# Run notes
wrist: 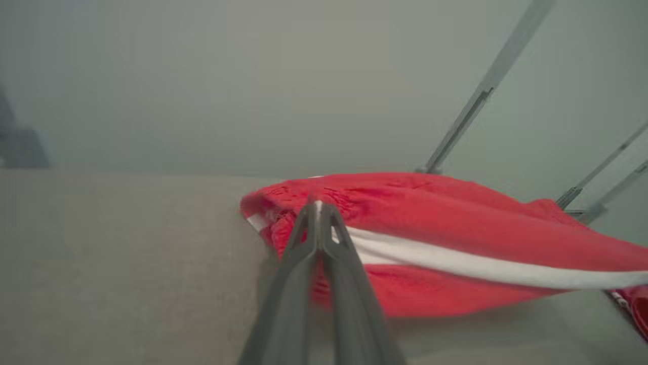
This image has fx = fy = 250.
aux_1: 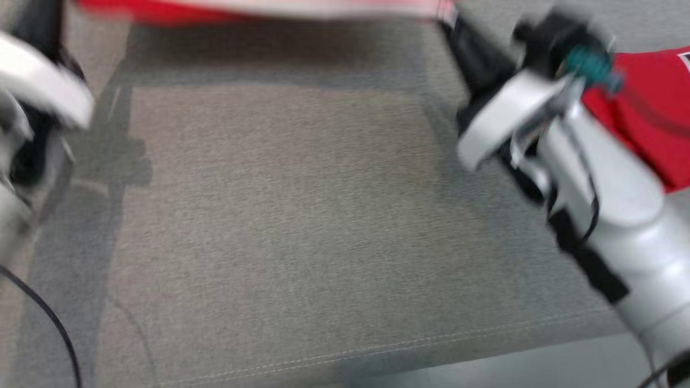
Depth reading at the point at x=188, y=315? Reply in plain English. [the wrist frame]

The point at x=188, y=315 sits about 21.1 centimeters away.

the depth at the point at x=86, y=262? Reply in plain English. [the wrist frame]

22.2 centimeters or so.

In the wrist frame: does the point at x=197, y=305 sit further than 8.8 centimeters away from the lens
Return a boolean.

True

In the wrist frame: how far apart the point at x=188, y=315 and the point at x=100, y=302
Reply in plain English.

They're about 7.3 centimeters apart.

